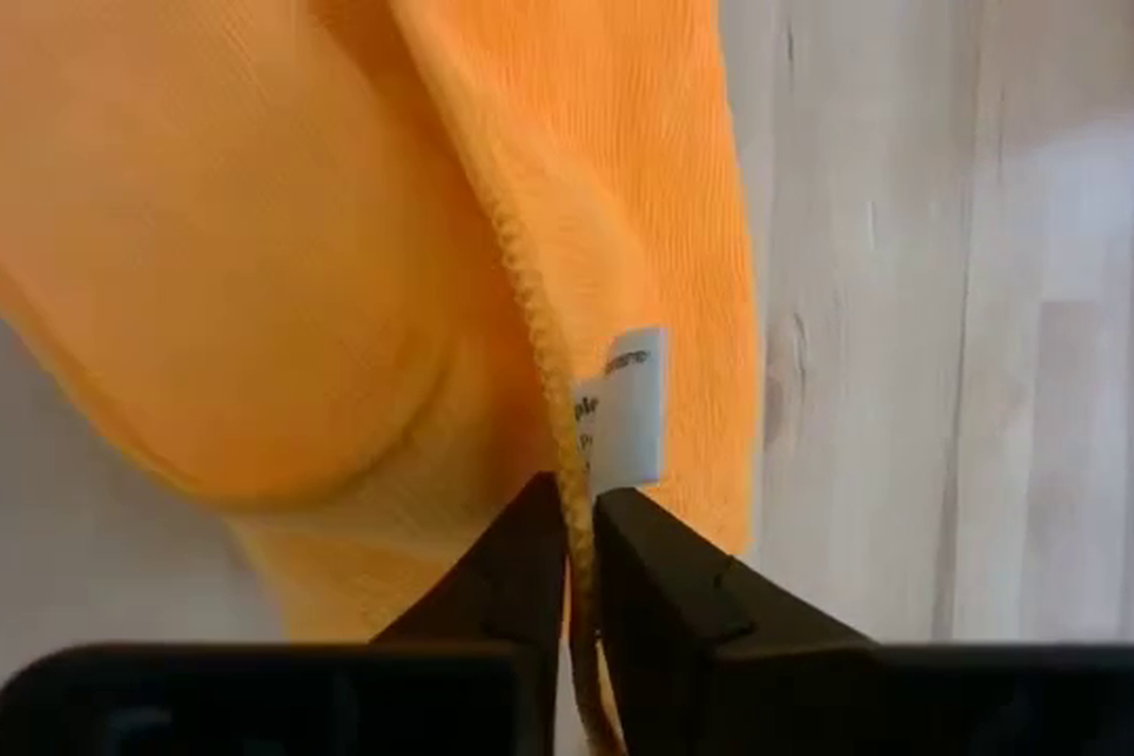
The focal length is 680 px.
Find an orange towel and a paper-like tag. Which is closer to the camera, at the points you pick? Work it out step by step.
Orange towel: at (318, 217), depth: about 12.8 cm
Paper-like tag: at (620, 465), depth: about 10.5 cm
Depths: 10.5 < 12.8
Closer: paper-like tag
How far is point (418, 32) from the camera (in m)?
0.127
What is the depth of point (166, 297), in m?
0.120
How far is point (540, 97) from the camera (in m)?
0.144
